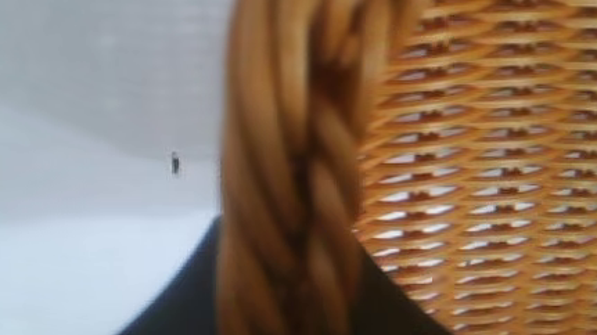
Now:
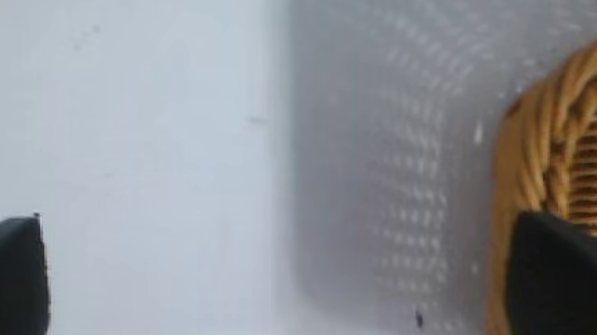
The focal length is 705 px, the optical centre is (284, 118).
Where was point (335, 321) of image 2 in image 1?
[68, 157]
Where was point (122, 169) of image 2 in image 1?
out of view
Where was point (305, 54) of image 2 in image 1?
out of view
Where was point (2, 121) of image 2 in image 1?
out of view
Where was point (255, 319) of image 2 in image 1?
out of view
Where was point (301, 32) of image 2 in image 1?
out of view
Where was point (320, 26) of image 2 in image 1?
out of view
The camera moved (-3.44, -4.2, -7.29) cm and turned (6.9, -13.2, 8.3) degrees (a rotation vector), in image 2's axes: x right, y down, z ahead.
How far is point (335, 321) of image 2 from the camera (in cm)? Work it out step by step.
In image 1: (68, 157)
Lens distortion: small
Without the rotation = (68, 157) rotated by (-6.9, 13.2, -8.3) degrees = (248, 258)
Shift in x = 248 − 335 = -87 px
Pixels from centre = 248 − 284 = -36 px
Depth = (focal length × move right − pixels from centre × move ahead) ÷ shift = (705 × (-3.44) − (-36) × (-7.29)) ÷ (-87) = (-2425.2 − 262.44) ÷ (-87) = -2687.64 ÷ (-87) = 30.9 cm
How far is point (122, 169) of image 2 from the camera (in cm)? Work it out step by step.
In image 1: out of view, so can't triangulate
Estimated depth ≈ 28.4 cm
